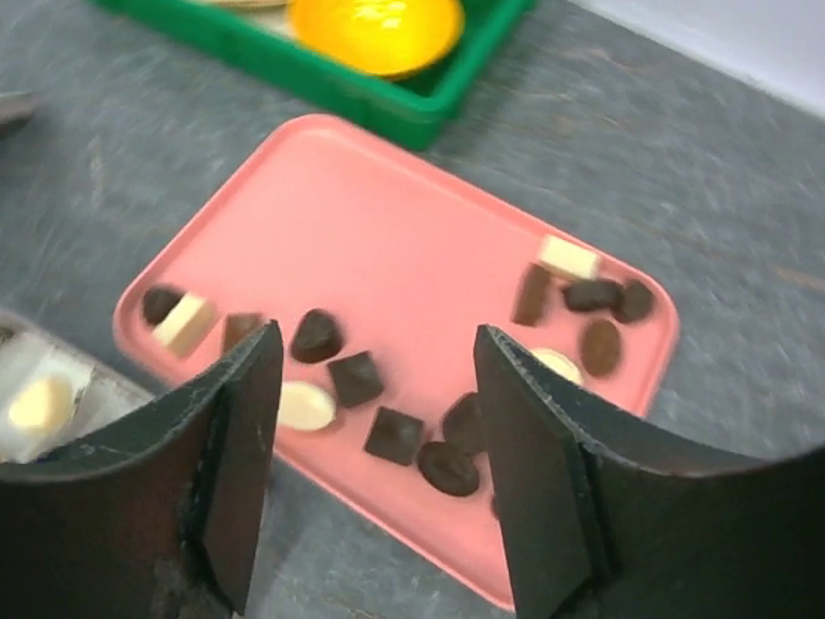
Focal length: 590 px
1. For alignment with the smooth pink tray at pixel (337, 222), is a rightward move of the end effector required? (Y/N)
N
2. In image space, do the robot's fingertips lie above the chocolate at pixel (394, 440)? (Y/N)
Y
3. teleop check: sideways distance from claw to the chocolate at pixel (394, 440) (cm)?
right by 0.7 centimetres
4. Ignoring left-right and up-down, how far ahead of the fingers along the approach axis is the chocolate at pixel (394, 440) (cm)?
5.2 centimetres
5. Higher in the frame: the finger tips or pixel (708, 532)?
the finger tips
